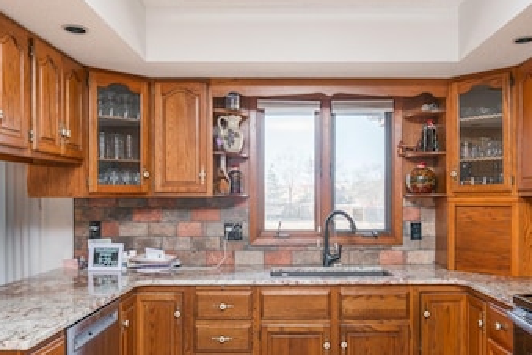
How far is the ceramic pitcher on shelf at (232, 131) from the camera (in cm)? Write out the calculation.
Edge pixels: (230, 114), (230, 152)
Actual span ≈ 27.0 cm
Span in pixels = 152 - 114 = 38 px
Focal length ≈ 480 px
Depth = focal length * actual span / span in pixels = 480 * 27.0 / 38 = 341.1 cm
